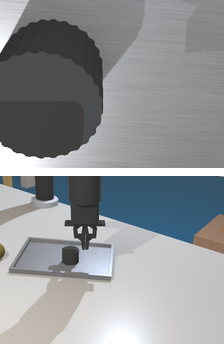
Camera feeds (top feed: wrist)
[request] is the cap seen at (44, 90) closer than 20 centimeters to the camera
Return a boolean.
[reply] True
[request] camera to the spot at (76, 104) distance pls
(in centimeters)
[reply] Around 12.5 centimeters.
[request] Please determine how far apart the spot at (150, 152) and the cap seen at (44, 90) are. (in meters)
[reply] It's about 0.071 meters.
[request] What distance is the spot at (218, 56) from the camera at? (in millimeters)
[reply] 154 millimeters from the camera.
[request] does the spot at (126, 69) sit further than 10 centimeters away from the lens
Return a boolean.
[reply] True
